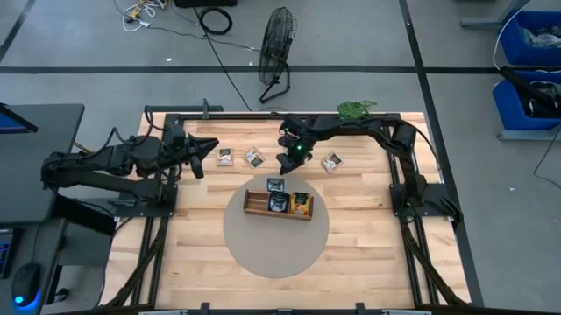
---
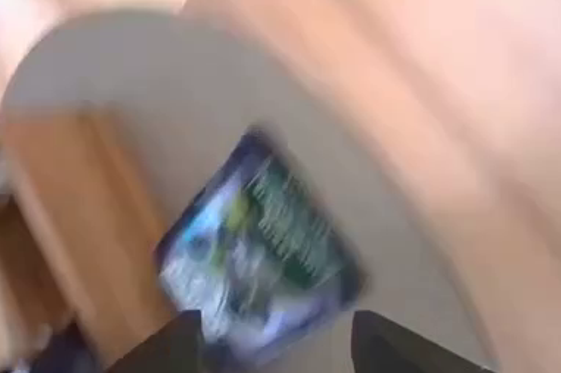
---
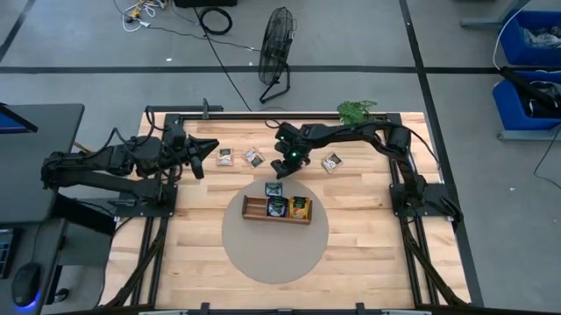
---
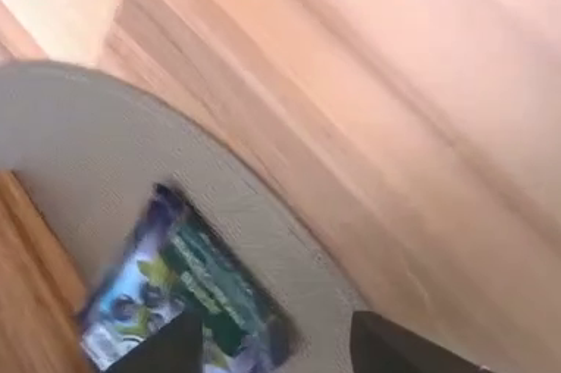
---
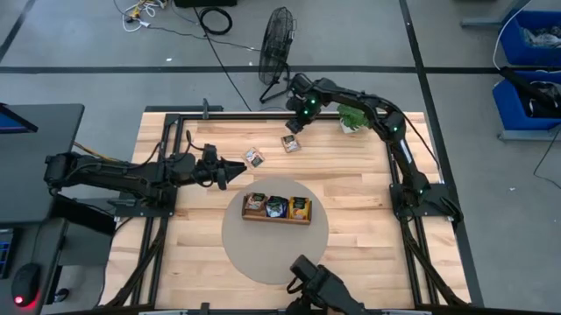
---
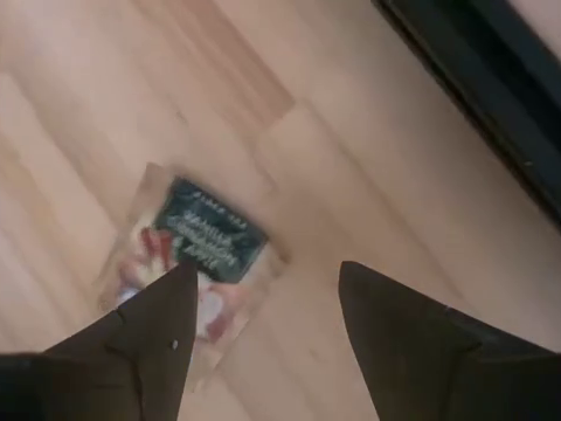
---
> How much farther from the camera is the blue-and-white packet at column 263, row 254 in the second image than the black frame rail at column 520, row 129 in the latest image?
0.058 m
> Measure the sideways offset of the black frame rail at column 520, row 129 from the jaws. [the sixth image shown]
0.070 m to the right
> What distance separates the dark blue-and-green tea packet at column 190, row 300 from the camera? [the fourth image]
0.147 m
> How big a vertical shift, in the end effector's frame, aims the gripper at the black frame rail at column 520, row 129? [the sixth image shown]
0.041 m up
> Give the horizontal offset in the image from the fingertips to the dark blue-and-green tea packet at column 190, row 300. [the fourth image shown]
0.025 m to the left
